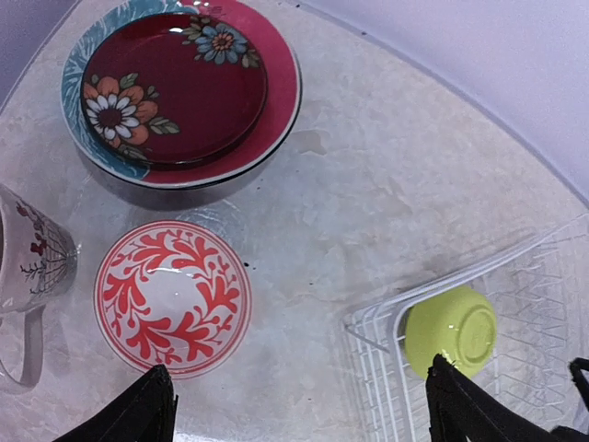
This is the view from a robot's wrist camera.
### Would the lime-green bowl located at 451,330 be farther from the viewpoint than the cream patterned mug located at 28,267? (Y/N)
Y

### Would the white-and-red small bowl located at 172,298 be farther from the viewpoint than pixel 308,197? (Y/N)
N

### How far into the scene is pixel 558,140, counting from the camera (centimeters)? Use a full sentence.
Pixel 558,140 lies at roughly 47.2 cm from the camera.

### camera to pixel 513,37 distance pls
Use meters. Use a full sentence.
Pixel 513,37 sits 0.326 m from the camera.

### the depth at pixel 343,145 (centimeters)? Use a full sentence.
Pixel 343,145 lies at roughly 34.7 cm from the camera.

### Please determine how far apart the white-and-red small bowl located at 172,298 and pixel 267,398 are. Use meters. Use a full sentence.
The direct distance between the white-and-red small bowl located at 172,298 and pixel 267,398 works out to 0.128 m.

